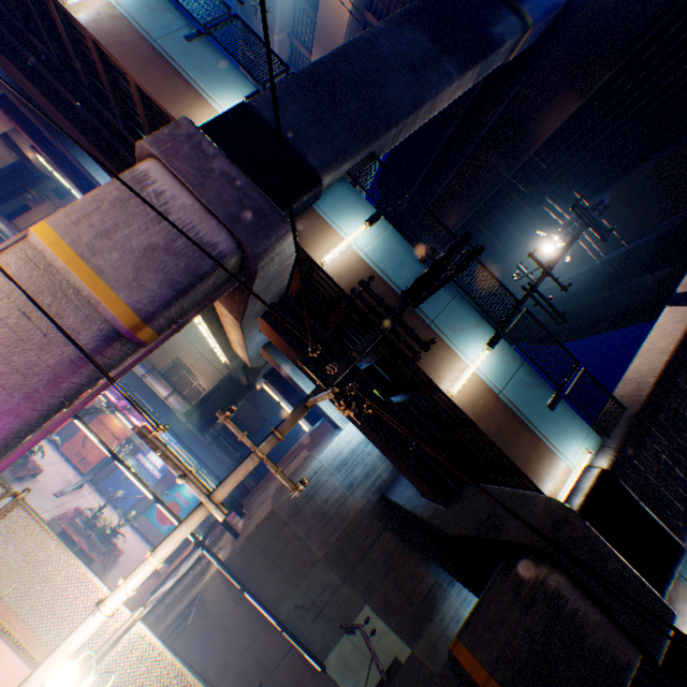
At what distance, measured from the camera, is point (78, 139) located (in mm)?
13250

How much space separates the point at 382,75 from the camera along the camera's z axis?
10508 millimetres

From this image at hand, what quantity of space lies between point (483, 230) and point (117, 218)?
2363 centimetres

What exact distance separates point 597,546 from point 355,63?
48.7 ft

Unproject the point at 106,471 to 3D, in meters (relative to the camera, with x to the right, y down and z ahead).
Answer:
(-17.18, 9.31, 24.94)

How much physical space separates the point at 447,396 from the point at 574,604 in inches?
220

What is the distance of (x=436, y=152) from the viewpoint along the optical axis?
2091 centimetres

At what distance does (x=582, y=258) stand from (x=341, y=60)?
17291mm

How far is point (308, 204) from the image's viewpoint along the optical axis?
31.3 feet

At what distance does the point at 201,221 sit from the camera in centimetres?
822

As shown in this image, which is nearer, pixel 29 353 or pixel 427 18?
pixel 29 353

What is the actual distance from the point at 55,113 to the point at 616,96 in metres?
23.3

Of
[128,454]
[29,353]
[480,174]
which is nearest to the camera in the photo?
[29,353]

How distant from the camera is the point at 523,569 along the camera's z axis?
871cm

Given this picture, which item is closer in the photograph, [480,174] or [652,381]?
[652,381]

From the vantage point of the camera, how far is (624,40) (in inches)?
511

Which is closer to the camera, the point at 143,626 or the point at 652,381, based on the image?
the point at 143,626

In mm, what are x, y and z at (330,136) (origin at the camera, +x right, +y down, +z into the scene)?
(-375, -5781, 9609)

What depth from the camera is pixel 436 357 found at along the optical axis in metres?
9.62

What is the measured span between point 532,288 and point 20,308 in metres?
13.7

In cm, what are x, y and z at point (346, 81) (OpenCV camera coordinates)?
(8, -776, 1016)

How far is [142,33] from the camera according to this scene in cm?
980

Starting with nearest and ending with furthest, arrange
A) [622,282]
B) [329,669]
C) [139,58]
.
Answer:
[139,58], [329,669], [622,282]
